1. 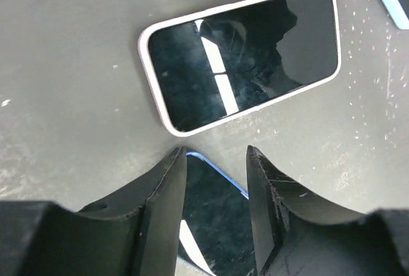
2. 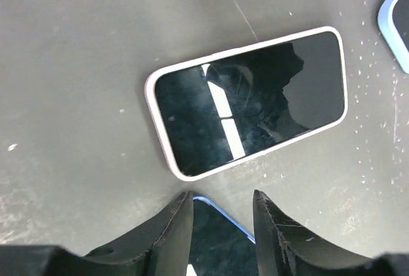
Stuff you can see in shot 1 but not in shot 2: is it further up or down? down
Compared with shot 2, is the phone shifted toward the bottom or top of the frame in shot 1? top
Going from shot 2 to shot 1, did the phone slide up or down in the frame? up
